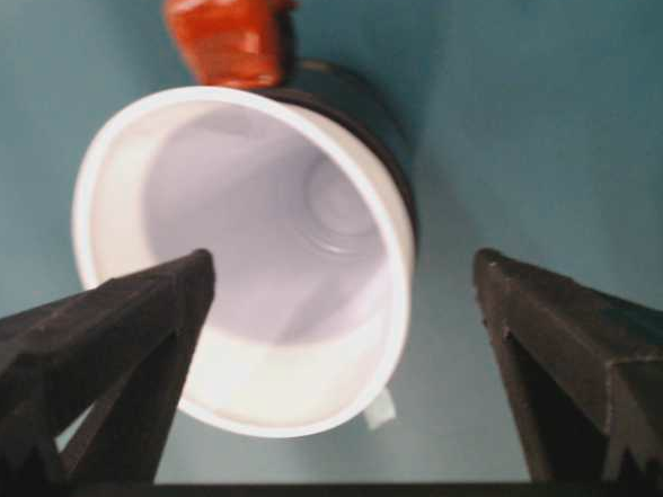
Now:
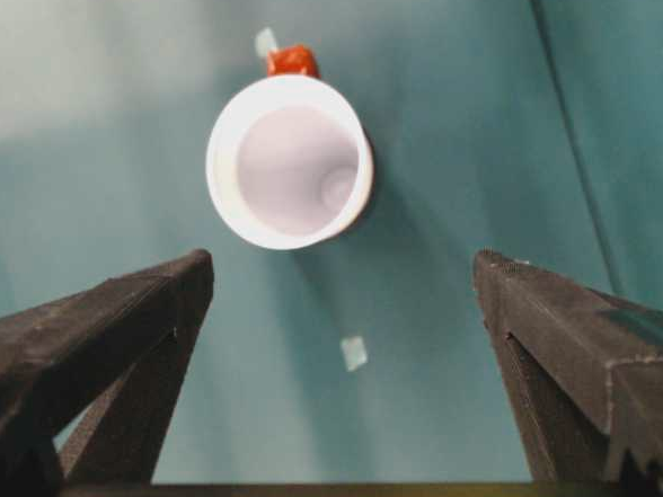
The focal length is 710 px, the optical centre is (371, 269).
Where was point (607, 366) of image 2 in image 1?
on the gripper
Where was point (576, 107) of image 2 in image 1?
out of view
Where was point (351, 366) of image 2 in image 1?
[370, 423]
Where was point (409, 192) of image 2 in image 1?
[462, 170]
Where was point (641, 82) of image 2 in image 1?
out of view
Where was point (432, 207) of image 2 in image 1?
[500, 196]
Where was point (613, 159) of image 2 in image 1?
out of view
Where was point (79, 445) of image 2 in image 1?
on the gripper
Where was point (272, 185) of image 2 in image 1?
[218, 225]
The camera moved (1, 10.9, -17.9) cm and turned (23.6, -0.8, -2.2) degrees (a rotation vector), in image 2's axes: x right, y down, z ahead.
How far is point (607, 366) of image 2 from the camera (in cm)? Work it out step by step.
Match in image 1: it moves with the camera, so can't triangulate
Depth by eye: about 6.9 cm
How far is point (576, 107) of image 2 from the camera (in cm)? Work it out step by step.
Match in image 1: out of view, so can't triangulate
Depth by eye: about 40.0 cm
